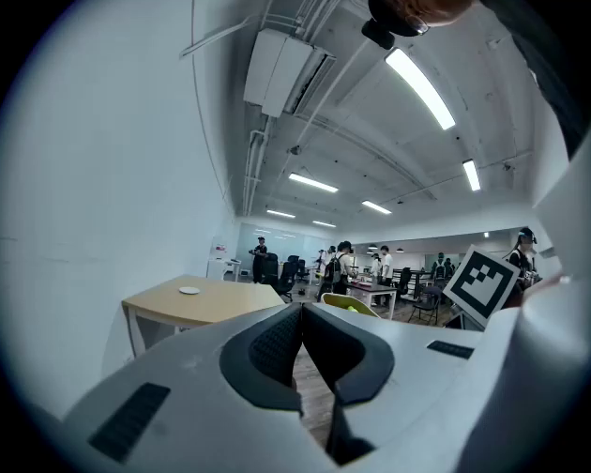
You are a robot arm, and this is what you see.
Question: Would you say the light wooden table at (198, 299) is behind the surface at (262, 192), depth-wise, from the camera's view? (yes/no)
Answer: no

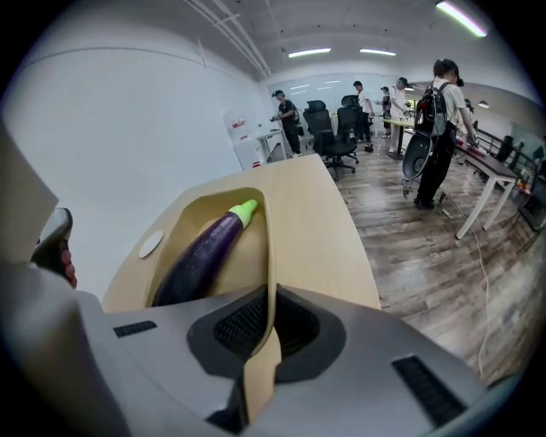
Question: Would you say the surface at (367, 254) is behind the surface at (233, 154), depth-wise, from the camera's view? (yes/no)
Answer: no

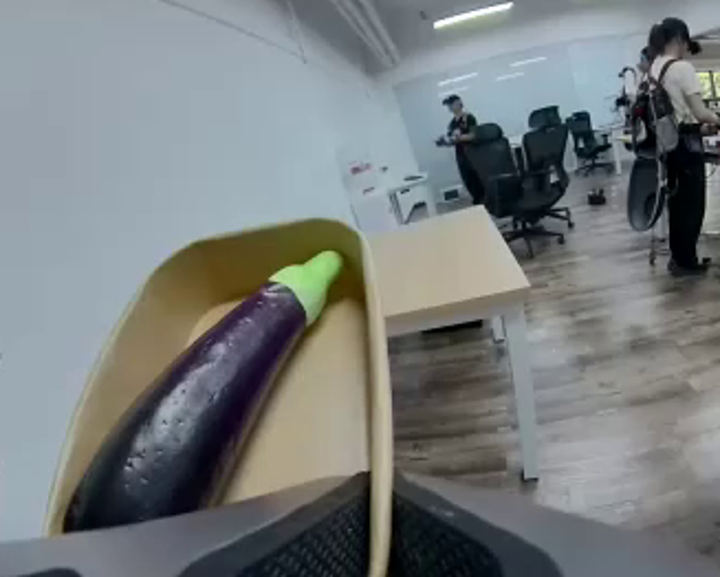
Question: Would you say the surface at (549, 197) is behind the surface at (549, 225), depth-wise, from the camera's view? (yes/no)
Answer: no

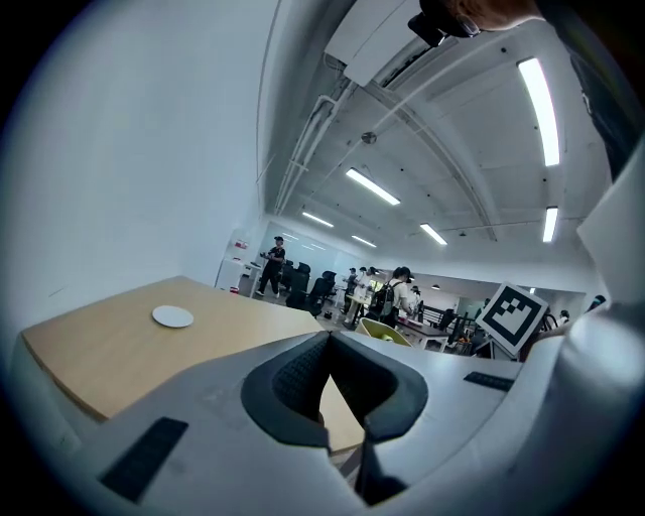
Question: Would you say the surface at (392, 173) is behind the surface at (308, 222), depth-wise, from the camera's view? (yes/no)
Answer: no

